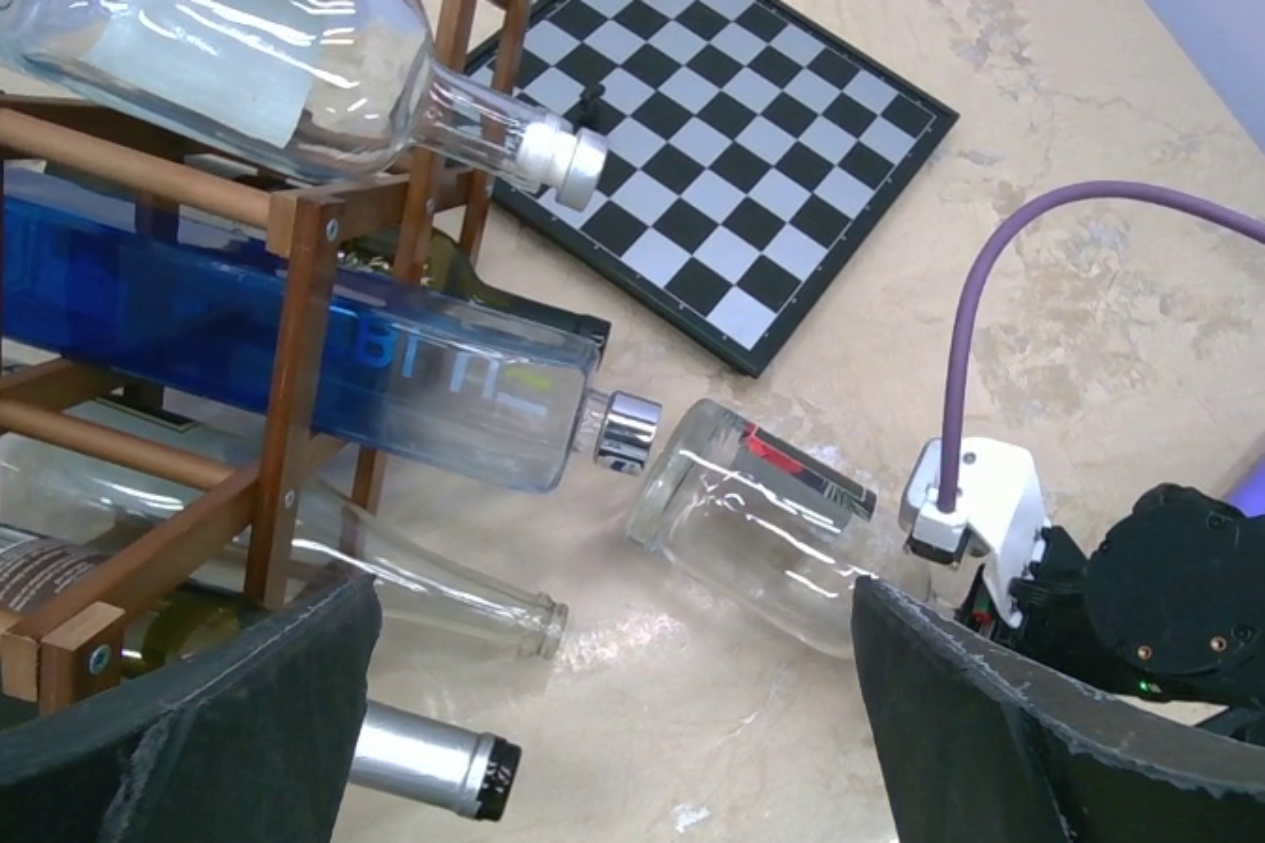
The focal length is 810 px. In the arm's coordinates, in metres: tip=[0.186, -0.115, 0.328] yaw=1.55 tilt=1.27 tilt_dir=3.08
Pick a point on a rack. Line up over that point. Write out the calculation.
Rack: pixel (57, 646)
Where the gripper would land: (554, 742)
Gap right in the picture ≈ -0.133 m
Gap up in the picture ≈ 0.000 m
Picture right, in the arm's axes = (cos(yaw), sin(yaw)) = (cos(1.55), sin(1.55)) = (0.021, 1.000)
Picture up, in the arm's axes = (-sin(yaw), cos(yaw)) = (-1.000, 0.021)
Move = gap right × picture right + gap up × picture up = -0.133 × (0.021, 1.000) + 0.000 × (-1.000, 0.021) = (-0.003, -0.133) m
New position = tip + move = (0.186, -0.115) + (-0.003, -0.133) = (0.183, -0.248) m
Distance to move = √((-0.003)² + (-0.133)²) = 0.133 m
Lined up to begin with (within 0.02 m)? 0.133 ≥ 0.02, so no
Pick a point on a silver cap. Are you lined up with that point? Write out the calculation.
Silver cap: pixel (631, 417)
Where the gripper would land: (554, 742)
Gap right in the picture ≈ 0.021 m
Gap up in the picture ≈ 0.117 m
Picture right, in the arm's axes = (cos(yaw), sin(yaw)) = (cos(1.55), sin(1.55)) = (0.021, 1.000)
Picture up, in the arm's axes = (-sin(yaw), cos(yaw)) = (-1.000, 0.021)
Move = gap right × picture right + gap up × picture up = 0.021 × (0.021, 1.000) + 0.117 × (-1.000, 0.021) = (-0.117, 0.023) m
New position = tip + move = (0.186, -0.115) + (-0.117, 0.023) = (0.069, -0.092) m
Distance to move = √((-0.117)² + 0.023²) = 0.119 m
Lined up (within 0.02 m)? 0.119 ≥ 0.02, so no
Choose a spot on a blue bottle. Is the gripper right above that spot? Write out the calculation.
Blue bottle: pixel (455, 383)
Where the gripper would land: (554, 742)
Gap right in the picture ≈ -0.053 m
Gap up in the picture ≈ 0.124 m
Picture right, in the arm's axes = (cos(yaw), sin(yaw)) = (cos(1.55), sin(1.55)) = (0.021, 1.000)
Picture up, in the arm's axes = (-sin(yaw), cos(yaw)) = (-1.000, 0.021)
Move = gap right × picture right + gap up × picture up = -0.053 × (0.021, 1.000) + 0.124 × (-1.000, 0.021) = (-0.125, -0.050) m
New position = tip + move = (0.186, -0.115) + (-0.125, -0.050) = (0.061, -0.165) m
Distance to move = √((-0.125)² + (-0.050)²) = 0.135 m
Lined up (within 0.02 m)? 0.135 ≥ 0.02, so no
